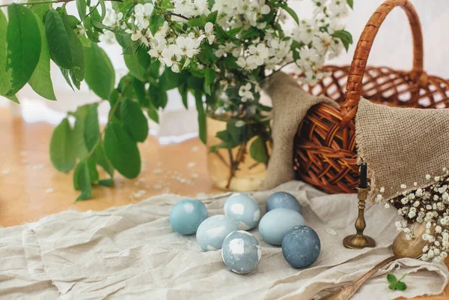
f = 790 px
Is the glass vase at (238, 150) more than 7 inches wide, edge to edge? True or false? False.
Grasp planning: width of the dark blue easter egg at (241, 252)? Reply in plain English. The dark blue easter egg at (241, 252) has a width of 1.8 inches.
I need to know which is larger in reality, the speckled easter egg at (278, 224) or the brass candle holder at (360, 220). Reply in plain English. Setting the speckled easter egg at (278, 224) against the brass candle holder at (360, 220), the bigger one is the brass candle holder.
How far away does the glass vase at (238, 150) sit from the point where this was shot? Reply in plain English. The camera is separated from the glass vase at (238, 150) by 43.3 inches.
